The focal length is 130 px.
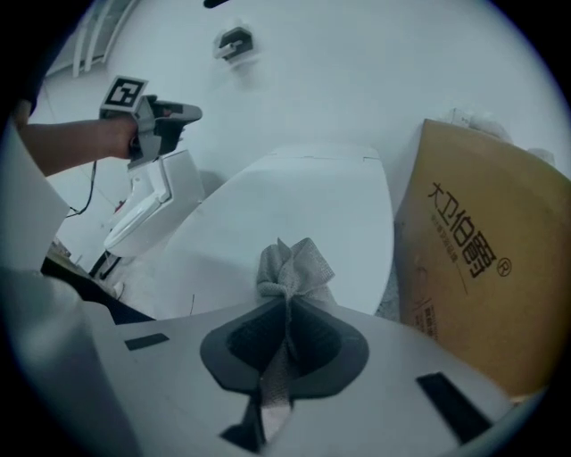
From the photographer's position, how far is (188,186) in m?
0.733

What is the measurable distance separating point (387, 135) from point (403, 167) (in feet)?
0.574

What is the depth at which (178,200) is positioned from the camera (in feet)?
2.279

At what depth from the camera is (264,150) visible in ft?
2.350

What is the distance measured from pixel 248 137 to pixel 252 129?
0.183ft

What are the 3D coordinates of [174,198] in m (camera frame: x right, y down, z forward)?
(-0.667, -0.178, 0.664)

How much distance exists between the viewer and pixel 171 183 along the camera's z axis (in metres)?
0.623

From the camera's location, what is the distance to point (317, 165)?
13.77 inches

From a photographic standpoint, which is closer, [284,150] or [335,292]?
[335,292]

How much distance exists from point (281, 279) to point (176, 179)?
896 millimetres

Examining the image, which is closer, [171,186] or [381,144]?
[381,144]

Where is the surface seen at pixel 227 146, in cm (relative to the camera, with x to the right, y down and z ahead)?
(-39.0, -54.3, 77.7)

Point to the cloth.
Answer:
(290, 267)

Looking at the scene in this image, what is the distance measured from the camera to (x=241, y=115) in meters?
0.604

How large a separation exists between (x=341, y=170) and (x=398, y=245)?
1.911ft

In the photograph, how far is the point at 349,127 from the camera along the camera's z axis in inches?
19.00

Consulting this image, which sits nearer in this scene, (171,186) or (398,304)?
(398,304)

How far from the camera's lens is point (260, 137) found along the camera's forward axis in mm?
668
